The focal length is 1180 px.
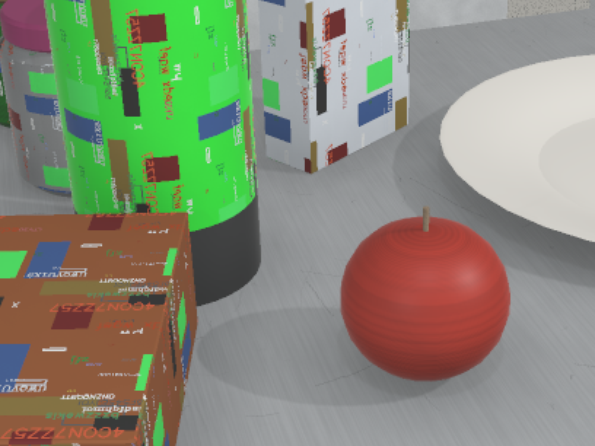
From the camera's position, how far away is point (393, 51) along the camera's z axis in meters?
0.684

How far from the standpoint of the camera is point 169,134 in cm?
50.5

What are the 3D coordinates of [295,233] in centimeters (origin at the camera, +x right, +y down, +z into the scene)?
(-0.1, 0.6, 60.6)

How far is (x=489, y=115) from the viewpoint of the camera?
0.690 meters

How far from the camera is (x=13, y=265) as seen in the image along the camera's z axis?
472 mm

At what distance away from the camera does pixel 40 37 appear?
1.982 ft

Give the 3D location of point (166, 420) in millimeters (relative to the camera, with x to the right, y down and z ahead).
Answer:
(-49, 73, 439)

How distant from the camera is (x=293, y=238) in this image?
602 mm

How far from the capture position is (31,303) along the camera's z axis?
17.59 inches

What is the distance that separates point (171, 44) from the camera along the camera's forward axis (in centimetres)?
48.6

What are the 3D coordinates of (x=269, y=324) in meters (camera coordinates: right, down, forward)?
(-0.013, 0.046, 0.534)

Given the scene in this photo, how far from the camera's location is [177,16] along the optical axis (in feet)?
1.581
